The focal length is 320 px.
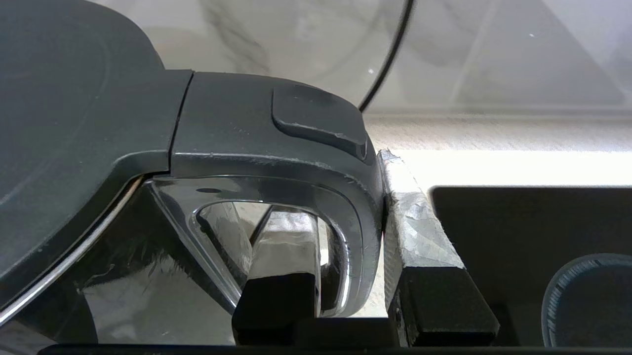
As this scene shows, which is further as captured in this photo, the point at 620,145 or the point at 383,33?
the point at 620,145

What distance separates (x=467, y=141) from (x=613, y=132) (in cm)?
17.9

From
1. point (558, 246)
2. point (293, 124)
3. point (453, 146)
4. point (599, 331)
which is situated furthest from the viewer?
point (453, 146)

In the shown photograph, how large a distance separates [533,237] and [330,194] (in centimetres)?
31.9

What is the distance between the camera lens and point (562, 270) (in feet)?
0.990

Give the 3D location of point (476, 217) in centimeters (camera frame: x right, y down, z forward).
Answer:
(16.8, 3.7, 33.4)

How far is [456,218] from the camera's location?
0.334 meters

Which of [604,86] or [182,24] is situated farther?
[604,86]

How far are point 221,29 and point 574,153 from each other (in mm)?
422

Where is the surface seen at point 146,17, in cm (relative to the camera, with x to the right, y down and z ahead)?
(-14.5, -14.1, 27.1)

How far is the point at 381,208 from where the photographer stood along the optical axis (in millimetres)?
104

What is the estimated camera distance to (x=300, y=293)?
7.7 centimetres

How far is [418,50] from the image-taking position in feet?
0.981

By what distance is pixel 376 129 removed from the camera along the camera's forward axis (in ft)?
1.232

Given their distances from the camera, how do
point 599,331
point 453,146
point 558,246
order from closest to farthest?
point 599,331 → point 558,246 → point 453,146

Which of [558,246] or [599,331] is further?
[558,246]

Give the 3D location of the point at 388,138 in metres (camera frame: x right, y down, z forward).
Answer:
(0.086, -0.052, 0.379)

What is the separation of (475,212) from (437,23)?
0.192 meters

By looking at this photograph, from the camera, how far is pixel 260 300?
0.247ft

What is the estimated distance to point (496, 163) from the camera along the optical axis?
37.5 cm

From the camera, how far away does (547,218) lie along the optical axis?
33.4 cm

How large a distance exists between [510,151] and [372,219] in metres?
0.360

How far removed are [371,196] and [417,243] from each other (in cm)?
1.9
